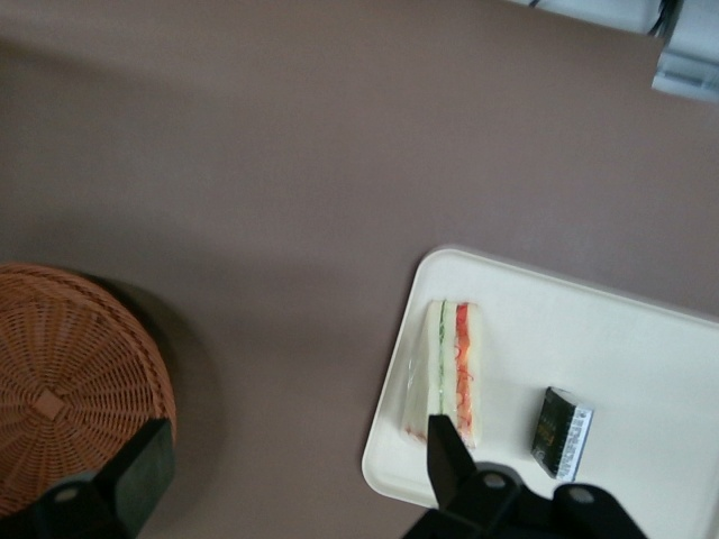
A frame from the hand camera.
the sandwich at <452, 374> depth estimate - 0.383m
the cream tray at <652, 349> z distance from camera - 0.444m
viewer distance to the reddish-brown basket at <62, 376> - 0.442m
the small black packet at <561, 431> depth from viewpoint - 0.406m
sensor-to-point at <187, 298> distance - 0.454m
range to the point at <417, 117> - 0.439m
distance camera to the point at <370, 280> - 0.449m
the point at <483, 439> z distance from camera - 0.454m
